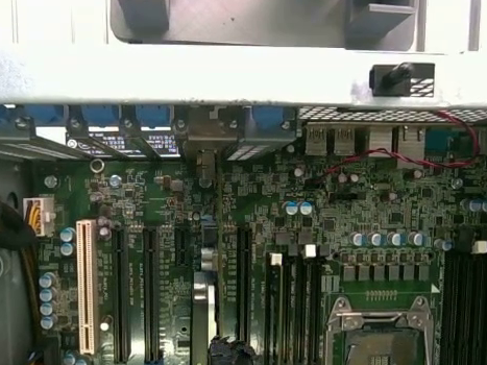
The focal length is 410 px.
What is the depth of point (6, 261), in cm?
22.9
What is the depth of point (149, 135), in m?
0.168
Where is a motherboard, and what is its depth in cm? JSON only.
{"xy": [307, 254], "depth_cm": 25.7}
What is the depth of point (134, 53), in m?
0.117
